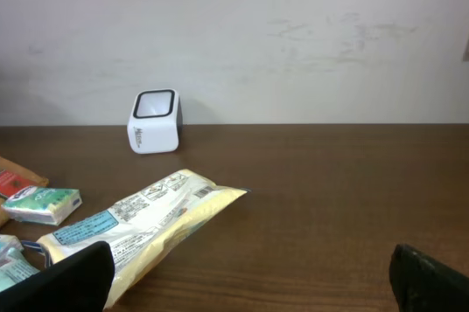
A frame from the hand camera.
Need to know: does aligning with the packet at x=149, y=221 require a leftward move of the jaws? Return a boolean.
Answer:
true
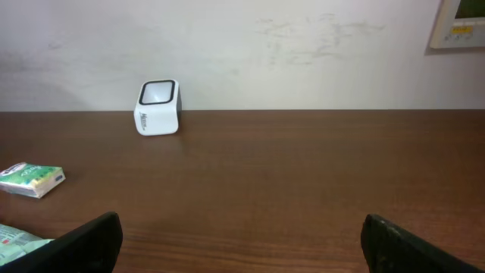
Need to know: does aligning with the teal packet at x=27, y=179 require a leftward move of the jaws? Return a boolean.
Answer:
true
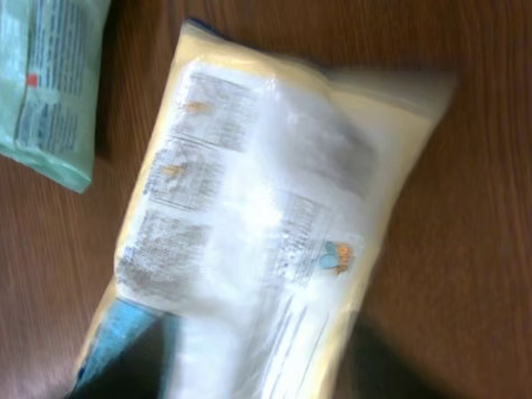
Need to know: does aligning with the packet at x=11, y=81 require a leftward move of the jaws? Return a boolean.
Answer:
true
